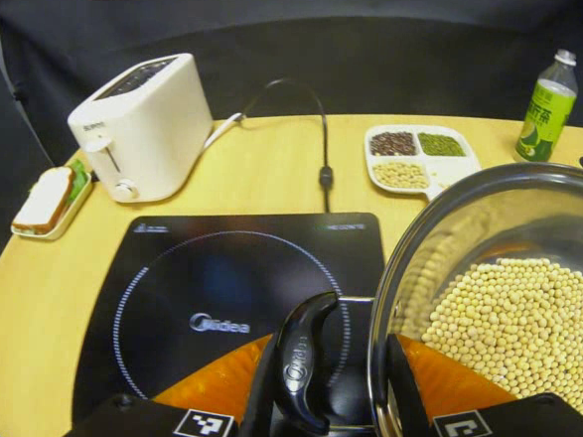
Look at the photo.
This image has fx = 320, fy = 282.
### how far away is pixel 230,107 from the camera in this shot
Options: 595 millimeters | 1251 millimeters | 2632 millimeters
595 millimeters

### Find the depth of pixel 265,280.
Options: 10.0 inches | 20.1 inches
10.0 inches

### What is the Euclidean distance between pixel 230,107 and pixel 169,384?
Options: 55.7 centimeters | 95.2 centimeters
55.7 centimeters

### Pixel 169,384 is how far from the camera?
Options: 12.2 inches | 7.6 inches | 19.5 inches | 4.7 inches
7.6 inches

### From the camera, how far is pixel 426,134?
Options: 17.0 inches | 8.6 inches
17.0 inches

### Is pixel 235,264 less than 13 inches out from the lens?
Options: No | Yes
Yes

